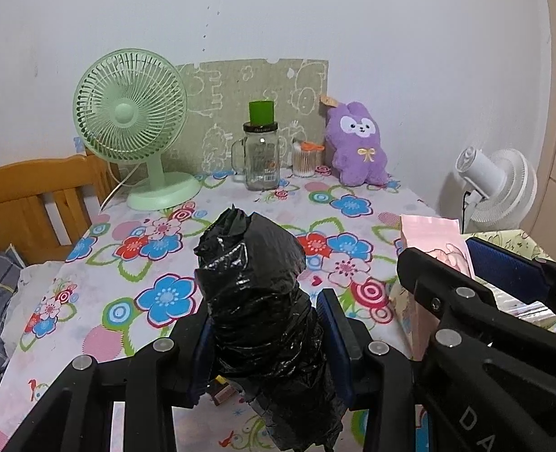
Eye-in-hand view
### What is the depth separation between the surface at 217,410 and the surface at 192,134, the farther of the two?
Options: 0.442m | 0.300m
0.442m

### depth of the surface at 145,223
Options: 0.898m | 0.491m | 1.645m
0.491m

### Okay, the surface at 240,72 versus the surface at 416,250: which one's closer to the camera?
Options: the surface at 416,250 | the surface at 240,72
the surface at 416,250

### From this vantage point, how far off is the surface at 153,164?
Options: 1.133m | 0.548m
0.548m

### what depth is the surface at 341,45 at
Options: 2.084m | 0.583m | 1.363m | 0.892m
0.583m

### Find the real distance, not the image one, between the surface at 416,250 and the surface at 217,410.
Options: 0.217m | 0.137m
0.217m

